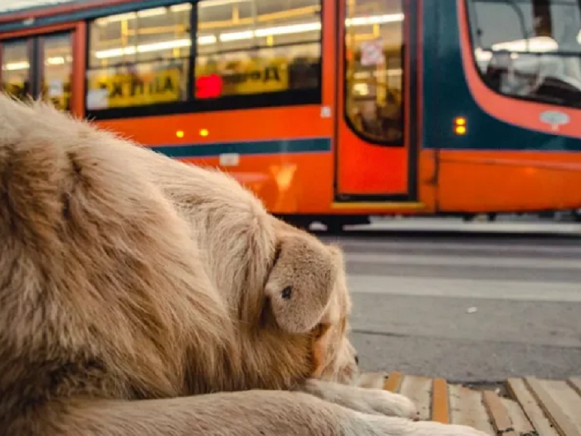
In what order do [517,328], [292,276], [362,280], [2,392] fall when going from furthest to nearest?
[362,280] → [517,328] → [292,276] → [2,392]

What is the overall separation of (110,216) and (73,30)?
27.0 feet

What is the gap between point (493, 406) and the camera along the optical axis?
2033 millimetres

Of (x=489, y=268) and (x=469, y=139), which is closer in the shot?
(x=489, y=268)

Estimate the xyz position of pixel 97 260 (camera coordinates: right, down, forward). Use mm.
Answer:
(-414, 91, 1278)

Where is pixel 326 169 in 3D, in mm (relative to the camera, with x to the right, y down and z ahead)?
(479, -633, 7863)

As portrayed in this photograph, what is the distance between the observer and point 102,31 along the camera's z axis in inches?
334

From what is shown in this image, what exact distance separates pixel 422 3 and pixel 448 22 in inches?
16.4

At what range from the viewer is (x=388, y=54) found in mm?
7780

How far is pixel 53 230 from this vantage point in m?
1.26

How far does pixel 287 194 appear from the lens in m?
8.05

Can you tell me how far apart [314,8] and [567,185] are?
3.87 metres

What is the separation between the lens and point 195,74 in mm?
8107

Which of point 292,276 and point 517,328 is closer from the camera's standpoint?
point 292,276

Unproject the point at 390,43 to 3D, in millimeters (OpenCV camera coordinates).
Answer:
(1291, -2254, 7768)

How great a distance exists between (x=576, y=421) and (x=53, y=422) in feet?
5.15

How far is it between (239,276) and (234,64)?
22.3ft

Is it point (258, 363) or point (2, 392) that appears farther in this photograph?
point (258, 363)

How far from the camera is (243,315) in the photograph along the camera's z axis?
151cm

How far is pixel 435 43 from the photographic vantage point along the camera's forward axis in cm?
763

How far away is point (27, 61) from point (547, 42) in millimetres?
7231

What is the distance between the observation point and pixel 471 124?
7.54 m

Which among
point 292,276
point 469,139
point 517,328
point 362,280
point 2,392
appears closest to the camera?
point 2,392
